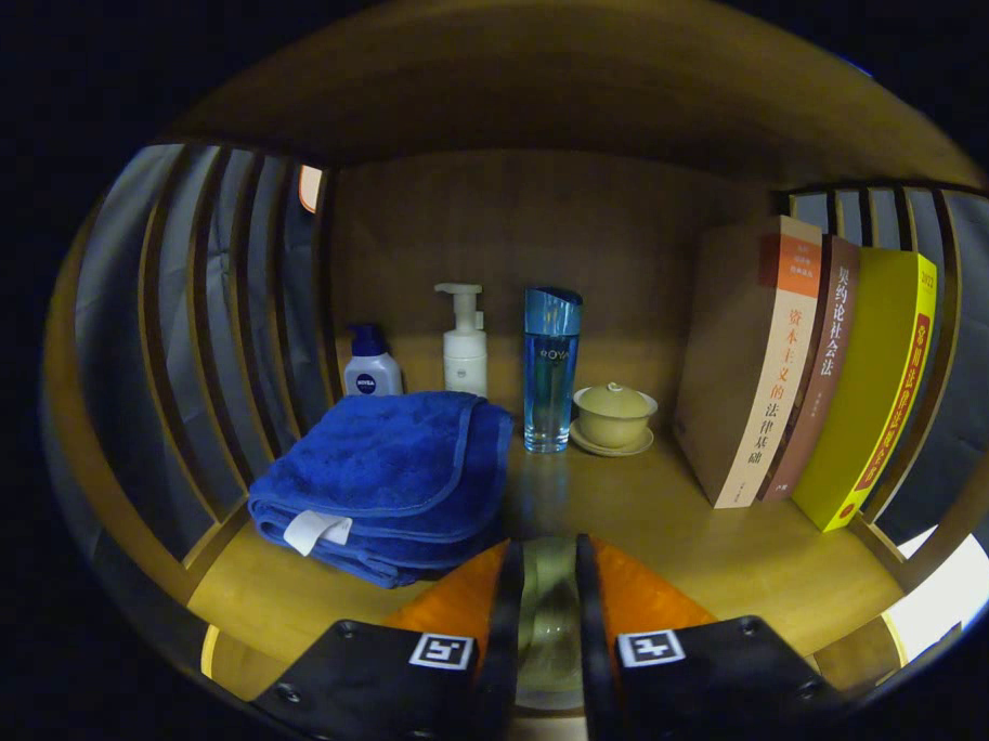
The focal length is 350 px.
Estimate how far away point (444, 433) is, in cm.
23.1
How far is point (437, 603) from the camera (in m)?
0.09
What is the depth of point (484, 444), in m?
0.25
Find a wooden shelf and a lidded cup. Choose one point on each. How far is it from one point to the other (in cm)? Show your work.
Wooden shelf: at (711, 542), depth ≈ 23.9 cm
Lidded cup: at (614, 417), depth ≈ 32.9 cm
Offset across the image ≈ 12.9 cm
Depth offset = 32.9 - 23.9 = 9.0 cm
Straight-line distance = √(offset across the image² + depth offset²) = √(12.9² + 9.0²) = 15.7 cm
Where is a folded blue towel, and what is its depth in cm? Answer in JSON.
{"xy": [390, 482], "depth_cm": 20.2}
